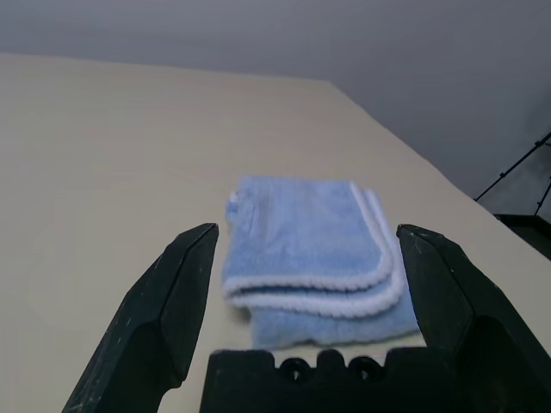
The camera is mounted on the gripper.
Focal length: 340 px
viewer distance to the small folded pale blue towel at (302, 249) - 225 mm
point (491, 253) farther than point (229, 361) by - 265 mm
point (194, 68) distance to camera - 999 mm
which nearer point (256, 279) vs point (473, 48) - point (256, 279)
